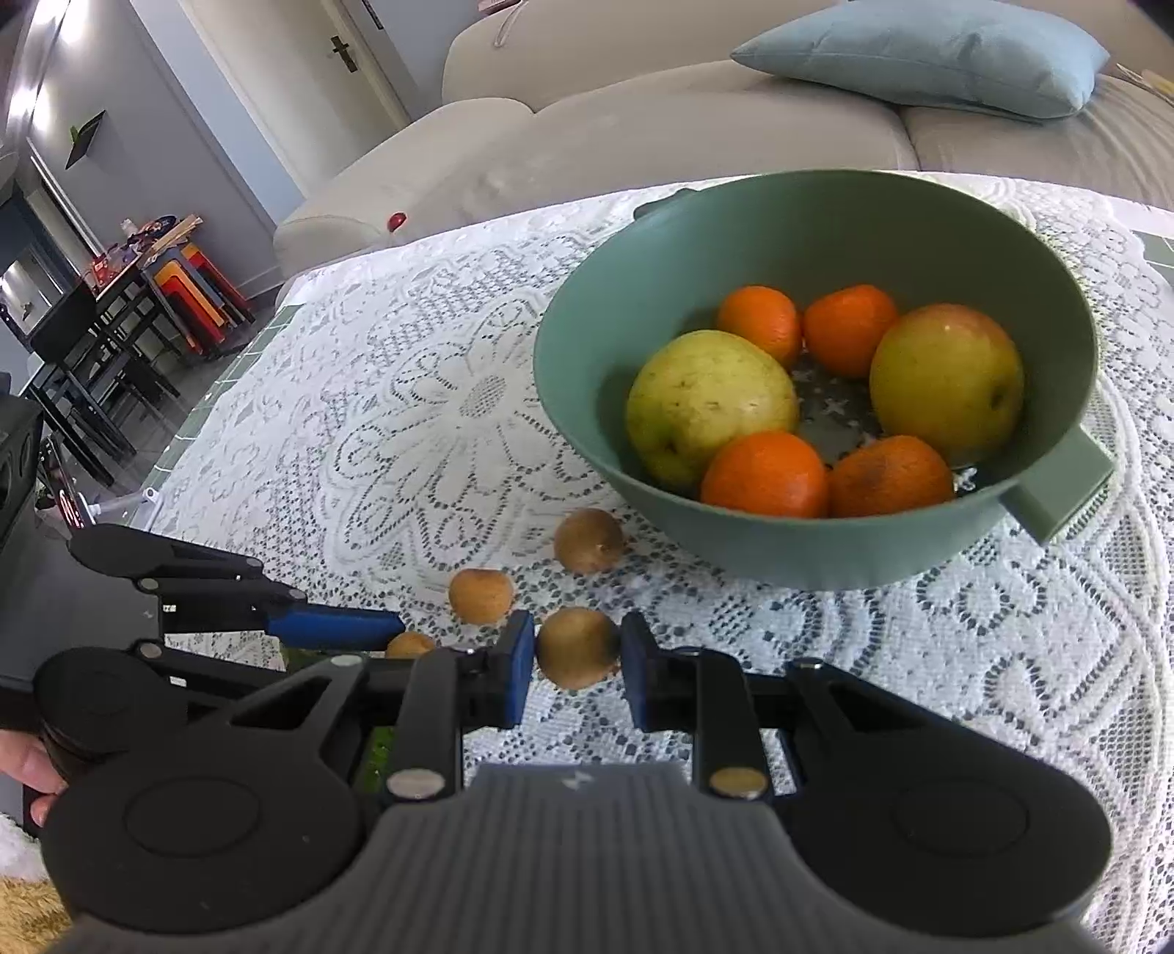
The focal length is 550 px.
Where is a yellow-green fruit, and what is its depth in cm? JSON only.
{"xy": [711, 389], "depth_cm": 17.7}
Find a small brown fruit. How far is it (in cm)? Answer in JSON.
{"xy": [588, 541], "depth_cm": 20.7}
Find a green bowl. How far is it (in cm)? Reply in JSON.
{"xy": [800, 233], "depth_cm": 22.1}
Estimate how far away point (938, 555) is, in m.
0.12
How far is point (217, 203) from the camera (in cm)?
187.0
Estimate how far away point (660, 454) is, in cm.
19.3
